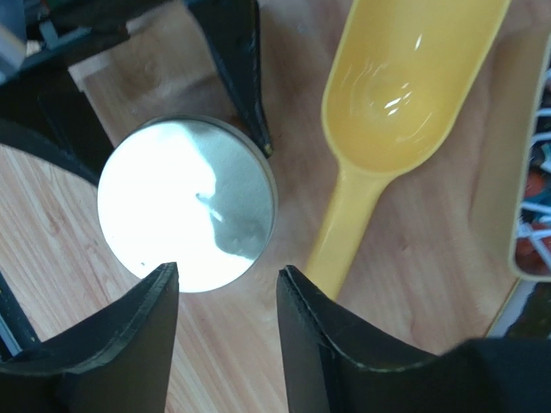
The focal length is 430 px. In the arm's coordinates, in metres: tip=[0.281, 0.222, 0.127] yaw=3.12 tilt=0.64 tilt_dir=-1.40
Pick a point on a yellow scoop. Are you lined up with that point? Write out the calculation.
Yellow scoop: at (420, 26)
Going straight down, the gripper lands at: (240, 235)
Offset right in the picture ≈ 0.077 m
Offset up in the picture ≈ 0.091 m
Picture right, in the arm's axes = (cos(yaw), sin(yaw)) = (cos(3.12), sin(3.12)) = (-1.000, 0.022)
Picture up, in the arm's axes = (-sin(yaw), cos(yaw)) = (-0.022, -1.000)
Move = offset right × picture right + offset up × picture up = 0.077 × (-1.000, 0.022) + 0.091 × (-0.022, -1.000) = (-0.079, -0.089) m
New position = tip + move = (0.281, 0.222) + (-0.079, -0.089) = (0.202, 0.133) m
Distance to move = √((-0.079)² + (-0.089)²) = 0.119 m
Lined up (within 0.02 m)? 0.119 ≥ 0.02, so no
